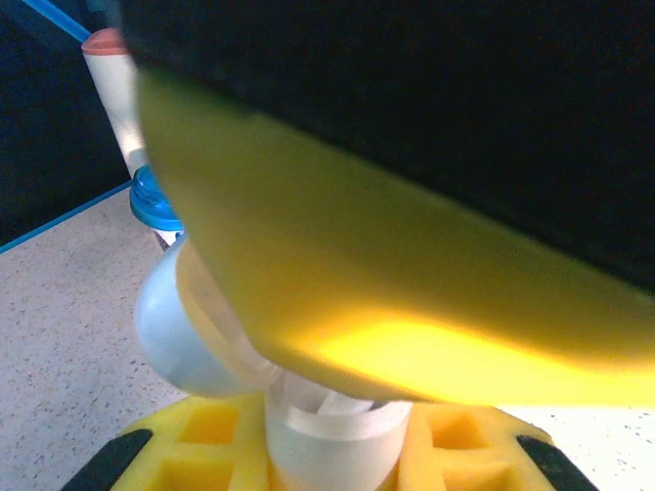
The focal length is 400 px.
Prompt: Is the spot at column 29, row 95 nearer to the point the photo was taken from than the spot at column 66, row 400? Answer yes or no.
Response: no

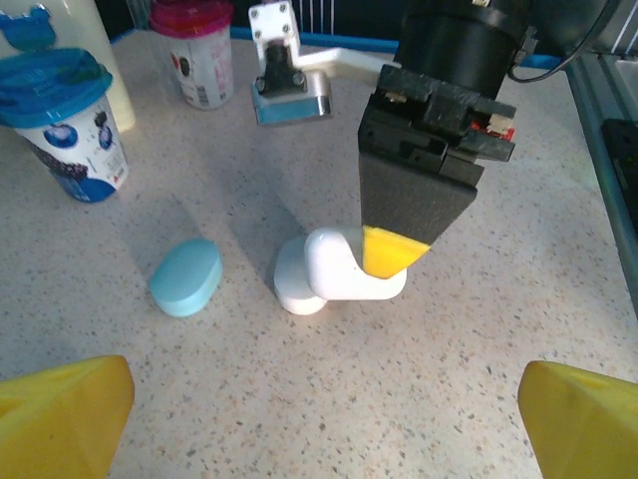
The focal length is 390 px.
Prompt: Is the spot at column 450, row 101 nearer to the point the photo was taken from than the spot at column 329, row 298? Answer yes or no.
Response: yes

